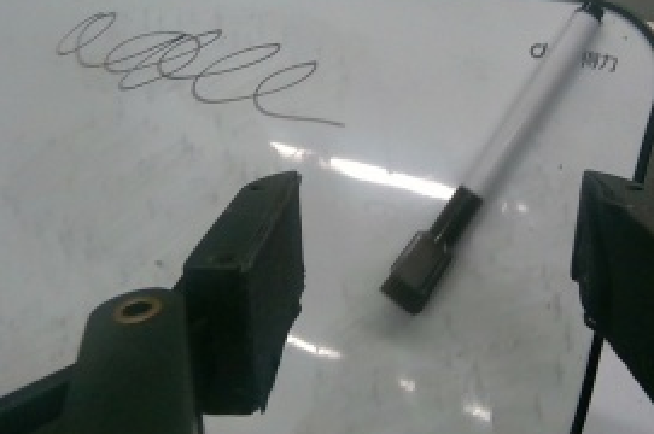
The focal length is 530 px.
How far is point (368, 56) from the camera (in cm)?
20.5
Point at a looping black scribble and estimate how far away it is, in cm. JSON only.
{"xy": [153, 56], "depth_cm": 23.5}
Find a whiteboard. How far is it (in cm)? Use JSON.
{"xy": [68, 167], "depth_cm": 23.9}
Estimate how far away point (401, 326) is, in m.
0.183
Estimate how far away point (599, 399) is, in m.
0.303
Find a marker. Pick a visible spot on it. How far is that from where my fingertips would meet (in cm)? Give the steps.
Where the fingertips would meet: pixel (433, 220), depth ≈ 11.2 cm
Marker: pixel (423, 259), depth ≈ 18.1 cm
Forward = object depth - fingertip depth = 18.1 - 11.2 = 6.9 cm
Right of the fingertips ≈ 0.2 cm
Down from the fingertips ≈ 1.8 cm
Distance = sqrt(forward^2 + right^2 + down^2) = sqrt(6.9^2 + 0.2^2 + 1.8^2) = 7.1 cm
